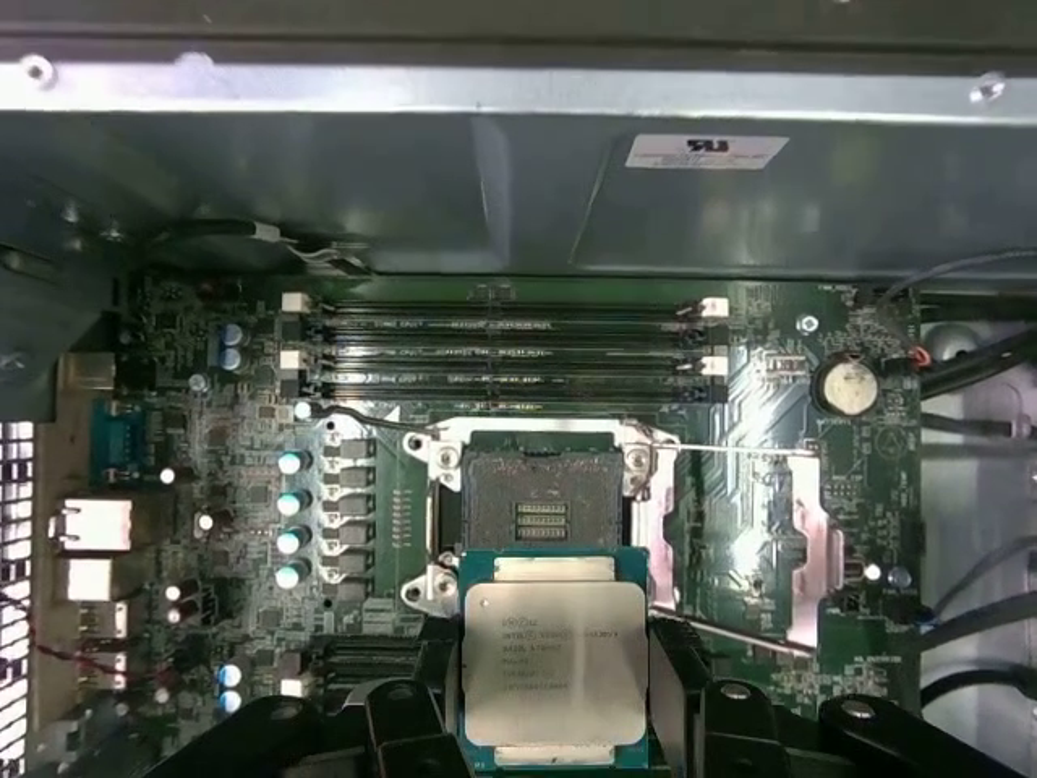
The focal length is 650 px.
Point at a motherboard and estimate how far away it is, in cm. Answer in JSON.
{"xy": [311, 441], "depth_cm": 24.1}
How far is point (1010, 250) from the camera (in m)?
0.200
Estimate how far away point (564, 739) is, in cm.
15.0
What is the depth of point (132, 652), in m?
0.227
